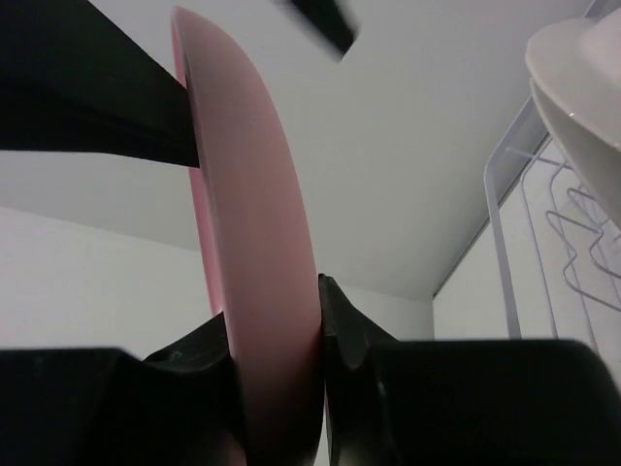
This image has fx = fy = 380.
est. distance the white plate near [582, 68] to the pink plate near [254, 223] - 19.8 cm
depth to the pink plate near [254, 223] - 8.7 cm
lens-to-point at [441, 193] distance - 69.7 cm
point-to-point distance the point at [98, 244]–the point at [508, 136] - 87.4 cm
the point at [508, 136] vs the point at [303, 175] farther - The point at [303, 175]
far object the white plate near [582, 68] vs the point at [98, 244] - The point at [98, 244]
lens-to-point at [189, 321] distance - 80.6 cm
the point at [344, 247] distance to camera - 85.2 cm
